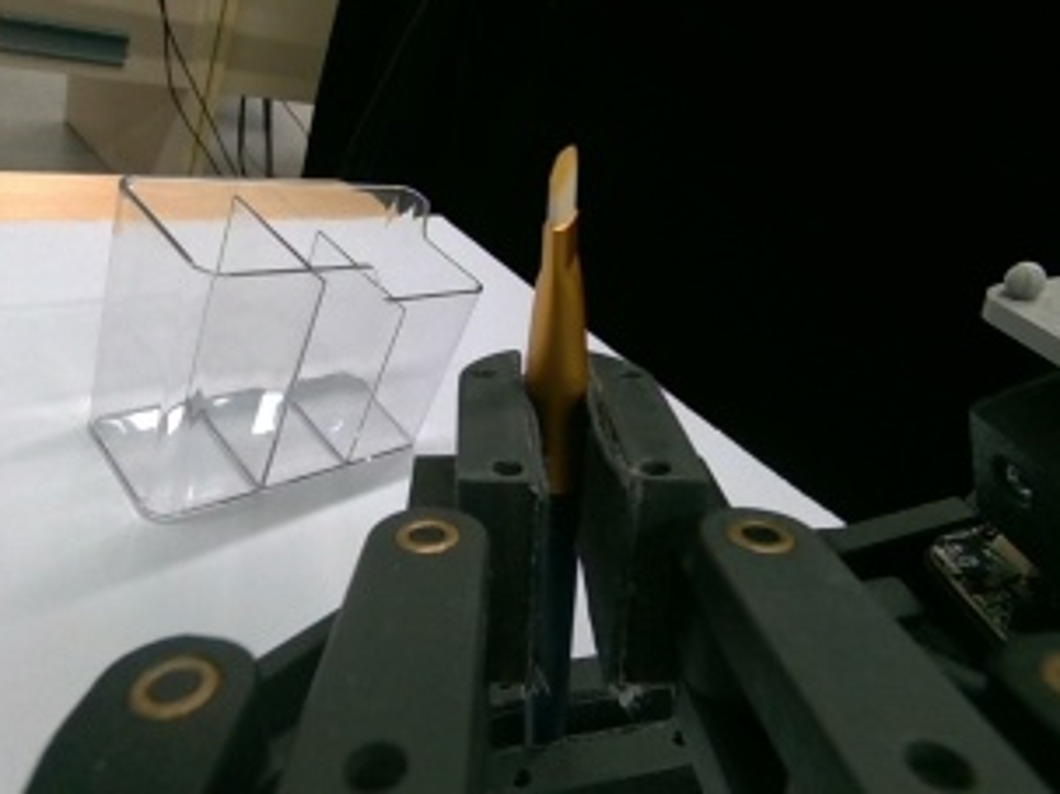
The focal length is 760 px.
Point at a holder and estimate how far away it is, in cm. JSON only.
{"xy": [288, 306], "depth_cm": 23.9}
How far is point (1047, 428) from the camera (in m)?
0.130
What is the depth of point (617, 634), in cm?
8.3
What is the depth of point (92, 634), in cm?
22.0
